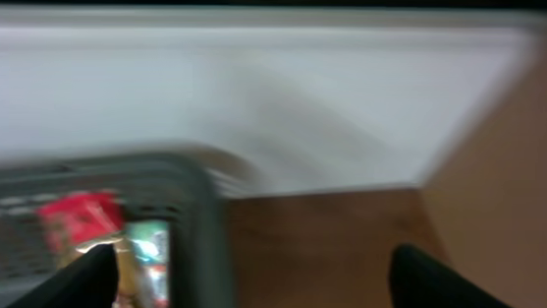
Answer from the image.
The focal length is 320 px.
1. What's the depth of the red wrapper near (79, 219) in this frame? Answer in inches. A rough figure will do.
I'd say 14 in.
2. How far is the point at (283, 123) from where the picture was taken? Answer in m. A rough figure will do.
I'd estimate 0.52 m.
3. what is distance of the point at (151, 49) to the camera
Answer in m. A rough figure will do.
Its depth is about 0.37 m.
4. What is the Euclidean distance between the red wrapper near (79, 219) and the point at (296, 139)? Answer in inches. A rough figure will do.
About 14 in.
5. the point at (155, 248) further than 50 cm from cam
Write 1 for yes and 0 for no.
0
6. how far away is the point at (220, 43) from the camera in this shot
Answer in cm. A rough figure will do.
39 cm from the camera.
